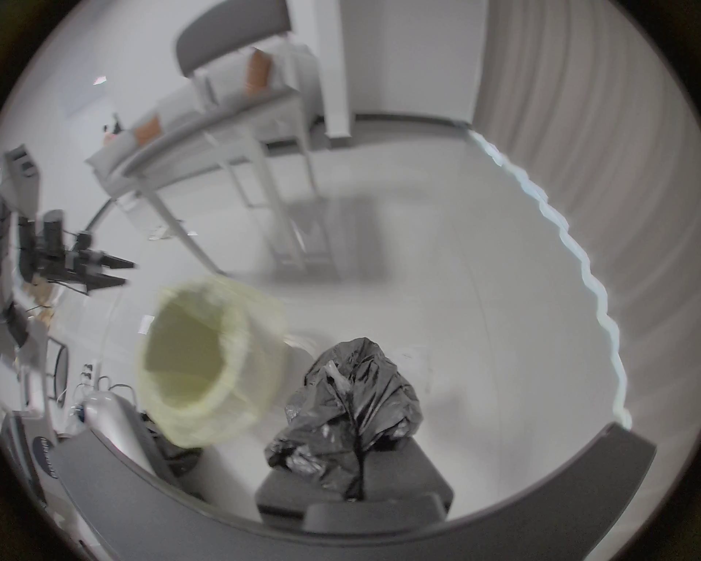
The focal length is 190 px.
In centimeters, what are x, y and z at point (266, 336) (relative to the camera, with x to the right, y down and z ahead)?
(-12.8, 8.5, 26.9)

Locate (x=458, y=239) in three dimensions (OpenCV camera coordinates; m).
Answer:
(0.381, -0.147, 0.603)

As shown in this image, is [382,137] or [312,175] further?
[382,137]

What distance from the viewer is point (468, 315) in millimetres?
460

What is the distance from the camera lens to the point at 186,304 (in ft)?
0.936

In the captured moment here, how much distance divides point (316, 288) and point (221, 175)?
121.1cm

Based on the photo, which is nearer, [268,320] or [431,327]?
[268,320]

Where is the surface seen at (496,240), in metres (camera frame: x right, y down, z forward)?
(0.551, -0.152, 0.595)

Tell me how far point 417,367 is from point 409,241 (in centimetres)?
39.0

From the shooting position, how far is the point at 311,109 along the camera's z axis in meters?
1.082

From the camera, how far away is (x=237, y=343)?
21.9 cm

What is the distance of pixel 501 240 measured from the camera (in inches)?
23.32

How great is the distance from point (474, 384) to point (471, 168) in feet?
3.694

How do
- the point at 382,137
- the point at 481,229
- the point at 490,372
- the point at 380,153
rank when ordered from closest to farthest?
1. the point at 490,372
2. the point at 481,229
3. the point at 380,153
4. the point at 382,137

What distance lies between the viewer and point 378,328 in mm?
463

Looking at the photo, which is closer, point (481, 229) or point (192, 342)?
point (192, 342)

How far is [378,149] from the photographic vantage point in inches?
40.43

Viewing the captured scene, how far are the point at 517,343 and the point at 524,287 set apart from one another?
0.204 metres

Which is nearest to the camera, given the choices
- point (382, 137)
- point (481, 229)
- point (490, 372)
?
point (490, 372)

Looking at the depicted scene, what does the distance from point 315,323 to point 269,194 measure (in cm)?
32.4

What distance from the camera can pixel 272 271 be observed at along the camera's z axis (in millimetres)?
579

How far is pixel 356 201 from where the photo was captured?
73.6cm

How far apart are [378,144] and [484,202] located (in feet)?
2.517
